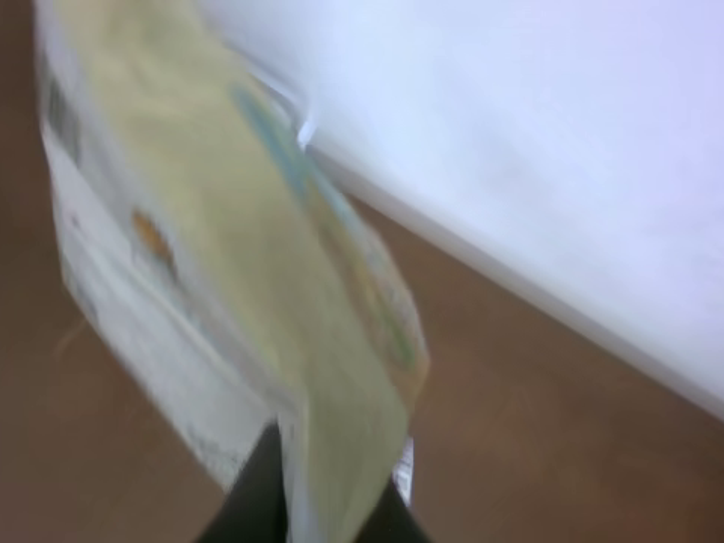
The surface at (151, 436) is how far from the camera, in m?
0.297 m.
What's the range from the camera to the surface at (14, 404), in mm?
275 mm.
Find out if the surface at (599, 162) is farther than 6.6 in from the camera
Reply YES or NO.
YES.
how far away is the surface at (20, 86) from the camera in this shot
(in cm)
32.1 cm.
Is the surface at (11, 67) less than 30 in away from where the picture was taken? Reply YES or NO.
YES.
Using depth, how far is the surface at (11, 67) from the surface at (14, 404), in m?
0.235 m.
